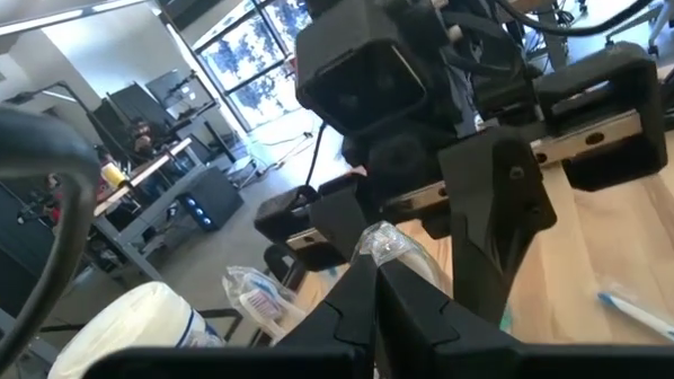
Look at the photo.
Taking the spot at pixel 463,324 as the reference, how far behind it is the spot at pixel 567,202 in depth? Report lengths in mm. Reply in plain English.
Around 377 millimeters deeper.
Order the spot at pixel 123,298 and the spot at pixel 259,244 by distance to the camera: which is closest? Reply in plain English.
That would be the spot at pixel 123,298.
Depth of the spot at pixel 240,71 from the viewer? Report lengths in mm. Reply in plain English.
Somewhere near 4891 millimeters.
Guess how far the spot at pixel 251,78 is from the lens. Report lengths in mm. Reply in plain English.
About 4899 millimeters.
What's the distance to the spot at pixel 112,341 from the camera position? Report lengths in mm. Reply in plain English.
266 millimeters, roughly.
